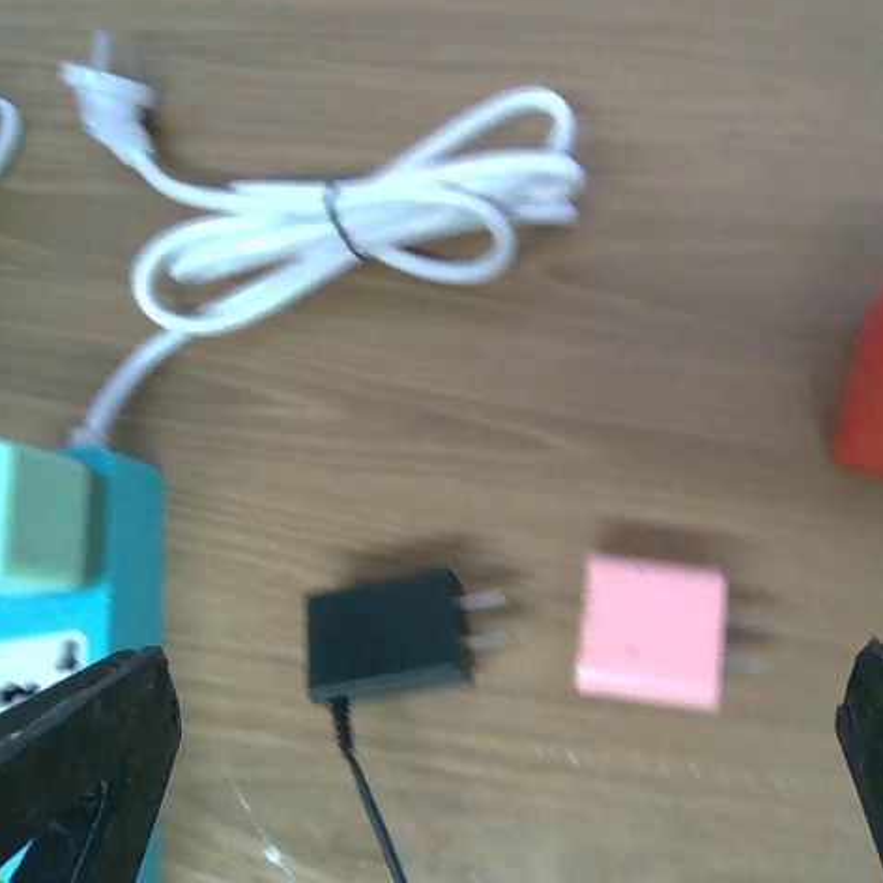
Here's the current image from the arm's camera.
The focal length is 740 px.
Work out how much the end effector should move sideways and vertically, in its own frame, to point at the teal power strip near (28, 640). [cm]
To center the teal power strip near (28, 640) on the tool axis, the gripper moves 15.7 cm left and 9.2 cm down.
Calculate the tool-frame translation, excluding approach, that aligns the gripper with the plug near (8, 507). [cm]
The sideways and vertical offset from the gripper's axis to the plug near (8, 507) is 14.0 cm left and 3.5 cm down.
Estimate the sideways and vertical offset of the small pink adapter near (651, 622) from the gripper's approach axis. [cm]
It's 4.3 cm right and 7.4 cm down in the gripper's frame.
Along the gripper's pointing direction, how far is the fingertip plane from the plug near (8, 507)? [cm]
Approximately 10.1 cm.
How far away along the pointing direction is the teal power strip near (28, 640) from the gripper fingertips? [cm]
11.1 cm along the approach axis.
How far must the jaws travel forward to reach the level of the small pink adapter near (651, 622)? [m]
Roughly 0.100 m ahead of the tips.
